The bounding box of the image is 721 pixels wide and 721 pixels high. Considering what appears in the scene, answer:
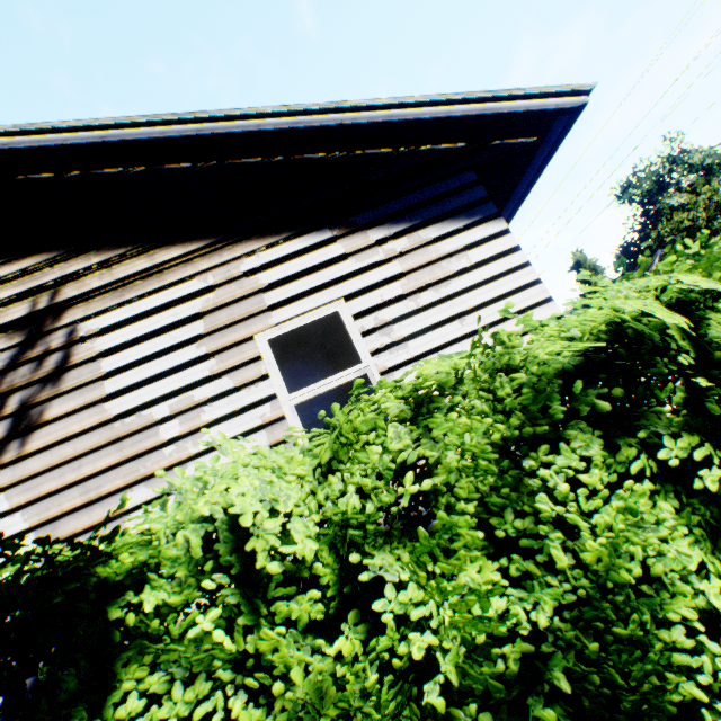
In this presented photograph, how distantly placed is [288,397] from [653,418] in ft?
9.50

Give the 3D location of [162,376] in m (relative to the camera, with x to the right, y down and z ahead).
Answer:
(-2.06, 0.17, 3.75)

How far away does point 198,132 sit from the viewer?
386 centimetres

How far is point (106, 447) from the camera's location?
3576 millimetres

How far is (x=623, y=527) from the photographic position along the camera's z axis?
1.72 metres

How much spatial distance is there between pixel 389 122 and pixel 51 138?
11.9ft

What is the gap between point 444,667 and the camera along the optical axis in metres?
1.55

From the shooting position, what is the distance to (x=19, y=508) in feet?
11.3

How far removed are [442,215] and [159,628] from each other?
4.29 meters

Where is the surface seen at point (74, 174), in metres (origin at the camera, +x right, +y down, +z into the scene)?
(-3.46, -2.26, 4.36)

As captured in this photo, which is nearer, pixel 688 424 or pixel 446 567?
pixel 446 567

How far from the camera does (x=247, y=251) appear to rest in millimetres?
4094

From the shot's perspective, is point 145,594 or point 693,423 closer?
point 145,594

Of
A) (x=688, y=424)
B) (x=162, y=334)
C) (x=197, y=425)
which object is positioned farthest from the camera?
(x=162, y=334)

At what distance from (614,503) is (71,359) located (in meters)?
4.79

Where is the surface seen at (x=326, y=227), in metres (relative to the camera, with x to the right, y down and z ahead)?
(-0.40, -1.54, 4.16)

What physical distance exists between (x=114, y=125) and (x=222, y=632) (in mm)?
4746

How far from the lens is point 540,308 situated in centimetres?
391

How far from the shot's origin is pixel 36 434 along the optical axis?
3611 mm

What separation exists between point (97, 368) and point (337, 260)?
9.14 ft

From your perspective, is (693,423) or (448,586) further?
(693,423)

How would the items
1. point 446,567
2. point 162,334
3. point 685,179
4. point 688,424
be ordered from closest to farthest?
point 446,567
point 688,424
point 162,334
point 685,179

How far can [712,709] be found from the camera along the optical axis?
1.97 meters
